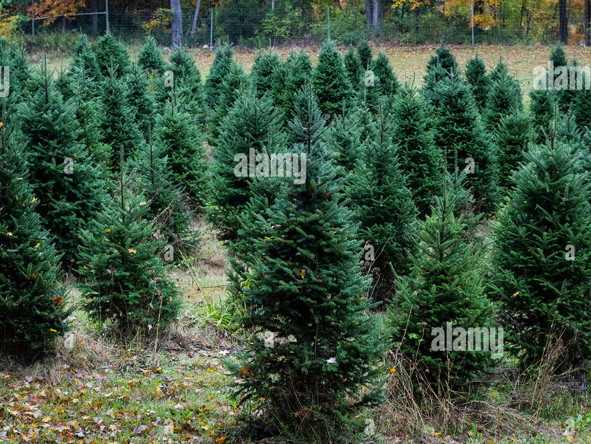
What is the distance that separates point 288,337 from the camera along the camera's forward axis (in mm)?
7521

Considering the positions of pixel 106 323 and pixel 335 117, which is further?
pixel 335 117

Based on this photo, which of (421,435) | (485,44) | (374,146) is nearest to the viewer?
(421,435)

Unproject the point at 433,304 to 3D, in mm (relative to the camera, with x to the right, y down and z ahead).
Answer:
(1303, 775, 7450)

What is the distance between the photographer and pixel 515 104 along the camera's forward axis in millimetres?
16951

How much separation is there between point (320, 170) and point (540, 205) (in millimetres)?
3154

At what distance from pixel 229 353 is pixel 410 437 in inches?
99.6

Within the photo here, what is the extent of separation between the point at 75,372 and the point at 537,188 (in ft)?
17.0

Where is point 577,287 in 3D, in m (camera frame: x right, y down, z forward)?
(2.97, 0.69, 8.33)

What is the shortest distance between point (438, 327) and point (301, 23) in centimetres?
3220

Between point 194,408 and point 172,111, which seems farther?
point 172,111

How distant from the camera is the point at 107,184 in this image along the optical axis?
11412 mm

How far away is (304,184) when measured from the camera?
649 cm

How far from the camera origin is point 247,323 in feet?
22.3

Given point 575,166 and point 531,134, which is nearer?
point 575,166

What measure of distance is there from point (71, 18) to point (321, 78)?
24019 mm

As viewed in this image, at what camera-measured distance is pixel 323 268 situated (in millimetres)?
6503

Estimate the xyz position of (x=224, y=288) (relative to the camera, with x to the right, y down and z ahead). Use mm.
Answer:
(-977, 905, 10695)

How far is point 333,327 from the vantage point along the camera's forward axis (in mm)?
6553

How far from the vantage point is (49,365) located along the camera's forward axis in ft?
25.7

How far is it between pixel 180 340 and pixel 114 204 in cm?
173

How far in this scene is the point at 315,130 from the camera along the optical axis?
658 centimetres

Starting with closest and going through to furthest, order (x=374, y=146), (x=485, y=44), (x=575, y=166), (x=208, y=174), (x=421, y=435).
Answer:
1. (x=421, y=435)
2. (x=575, y=166)
3. (x=374, y=146)
4. (x=208, y=174)
5. (x=485, y=44)
